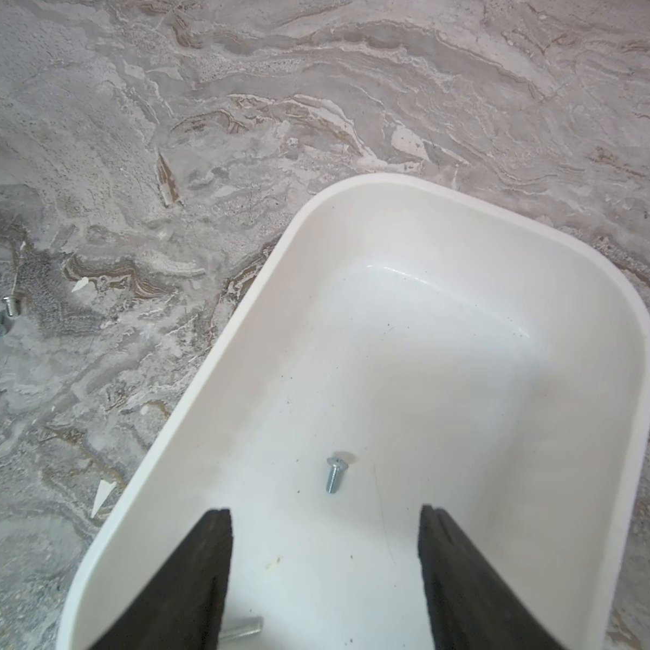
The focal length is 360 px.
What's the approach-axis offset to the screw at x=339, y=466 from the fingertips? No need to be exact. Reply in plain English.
0.08 meters more.
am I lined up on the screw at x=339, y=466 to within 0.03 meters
No
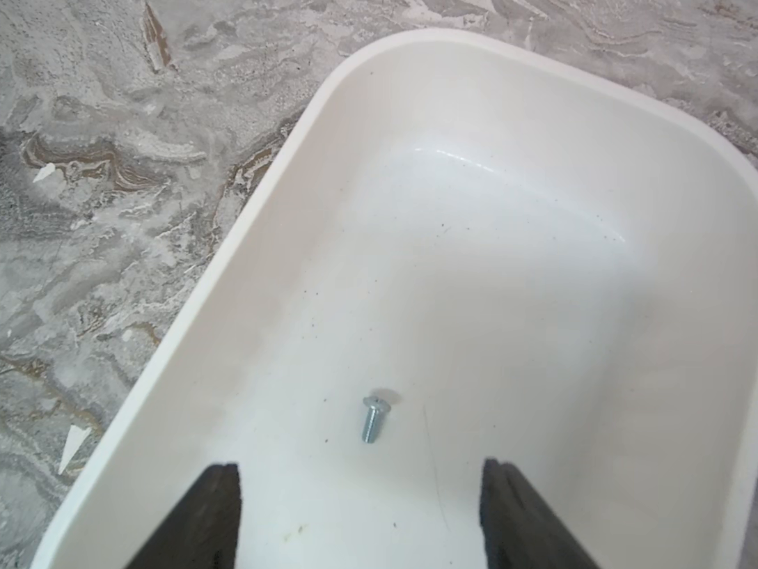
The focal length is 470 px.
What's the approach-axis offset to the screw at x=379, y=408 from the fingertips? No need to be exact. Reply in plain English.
0.08 meters more.
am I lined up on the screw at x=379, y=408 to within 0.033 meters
No
